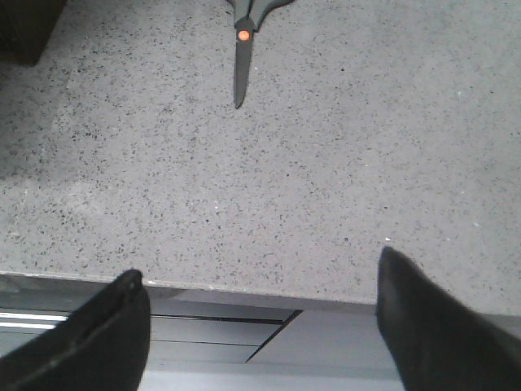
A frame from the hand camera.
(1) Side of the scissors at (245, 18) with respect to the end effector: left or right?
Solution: That's left.
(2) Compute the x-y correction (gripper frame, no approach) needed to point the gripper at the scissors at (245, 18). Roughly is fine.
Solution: Move the gripper 2 cm left and 9 cm up.
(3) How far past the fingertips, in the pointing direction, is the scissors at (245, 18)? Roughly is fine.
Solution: About 32 cm along the axis.
